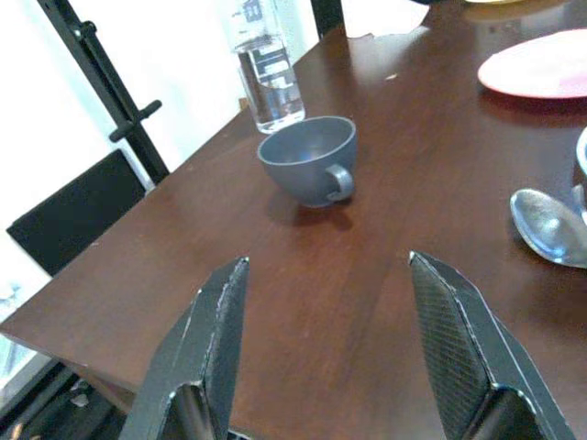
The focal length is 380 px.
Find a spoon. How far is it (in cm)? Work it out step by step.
Pixel: (549, 228)
Endpoints: (535, 251), (567, 206)
Apparent size = √((567 − 535)² + (251 − 206)²) = 55 px
True size ≈ 3.7 cm
Depth = focal length × true size / apparent size = 380 × 3.7 / 55 = 25.6 cm
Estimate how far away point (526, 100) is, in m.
0.422
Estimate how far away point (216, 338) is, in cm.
7.5
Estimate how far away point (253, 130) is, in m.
0.583
